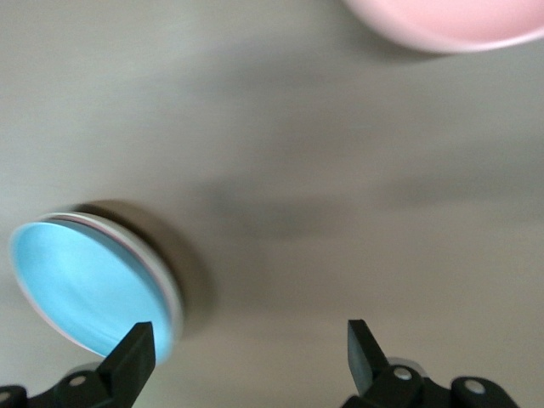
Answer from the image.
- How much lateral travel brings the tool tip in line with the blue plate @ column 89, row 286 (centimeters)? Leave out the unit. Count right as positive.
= -19.5
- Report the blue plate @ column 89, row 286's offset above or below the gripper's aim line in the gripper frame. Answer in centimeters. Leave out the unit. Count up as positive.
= -5.5
